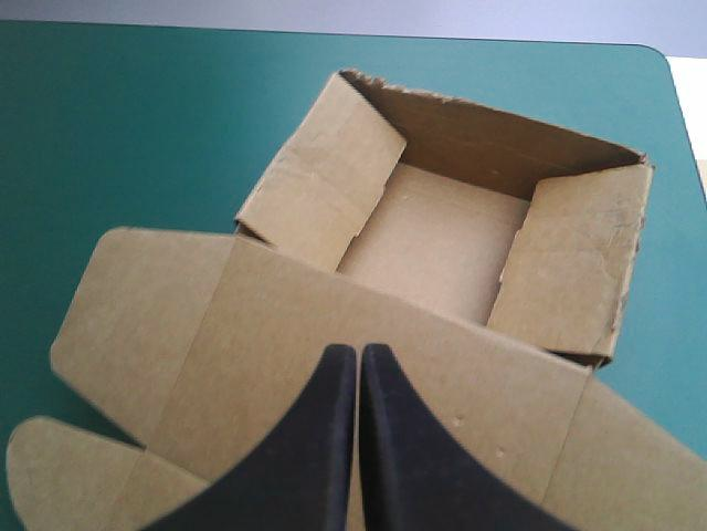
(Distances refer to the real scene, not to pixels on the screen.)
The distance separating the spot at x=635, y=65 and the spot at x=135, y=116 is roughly 559 mm.
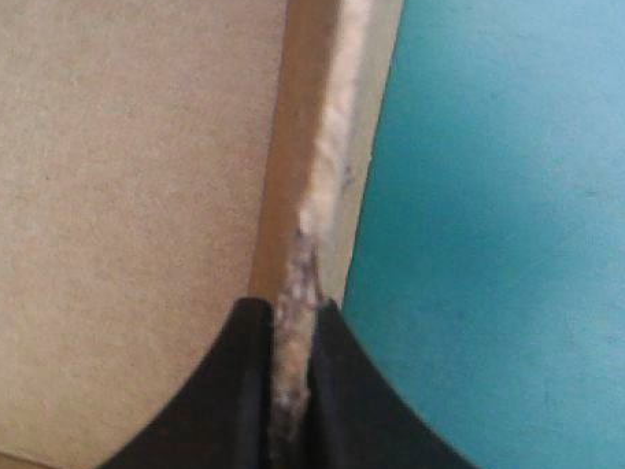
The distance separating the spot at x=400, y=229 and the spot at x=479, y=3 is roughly 63 mm.
